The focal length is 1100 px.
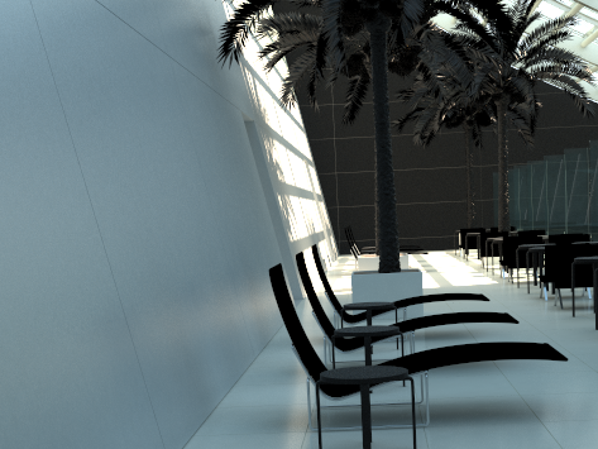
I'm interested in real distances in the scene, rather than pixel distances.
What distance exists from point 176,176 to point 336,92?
3095 centimetres

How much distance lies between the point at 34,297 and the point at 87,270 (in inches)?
41.7

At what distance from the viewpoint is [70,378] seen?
5.36 m

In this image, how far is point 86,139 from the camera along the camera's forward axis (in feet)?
23.5

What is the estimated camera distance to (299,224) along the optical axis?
2408cm

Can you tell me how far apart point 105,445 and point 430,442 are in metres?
2.37

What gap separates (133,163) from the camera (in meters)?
8.39

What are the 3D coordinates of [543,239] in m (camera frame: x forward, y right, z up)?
(24.09, 5.34, -0.34)

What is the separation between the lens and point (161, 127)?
33.1 ft

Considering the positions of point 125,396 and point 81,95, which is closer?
point 125,396

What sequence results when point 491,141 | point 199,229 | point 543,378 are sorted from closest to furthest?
point 543,378 < point 199,229 < point 491,141

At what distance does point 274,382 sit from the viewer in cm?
1003

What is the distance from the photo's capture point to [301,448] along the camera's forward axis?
23.3 feet

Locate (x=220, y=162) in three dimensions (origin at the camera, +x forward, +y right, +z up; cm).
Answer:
(1360, -94, 73)

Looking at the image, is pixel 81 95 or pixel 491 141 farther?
pixel 491 141

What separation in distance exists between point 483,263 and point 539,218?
3.17 meters

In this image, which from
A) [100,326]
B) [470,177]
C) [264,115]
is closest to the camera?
[100,326]

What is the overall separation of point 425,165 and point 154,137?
31.5 meters

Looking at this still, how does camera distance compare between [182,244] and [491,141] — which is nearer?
[182,244]

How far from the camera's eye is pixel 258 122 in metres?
20.9

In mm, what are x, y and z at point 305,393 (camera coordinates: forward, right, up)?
(9280, 52, -1439)

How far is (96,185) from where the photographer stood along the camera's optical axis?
7067 millimetres

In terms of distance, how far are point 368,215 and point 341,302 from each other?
22.0 meters
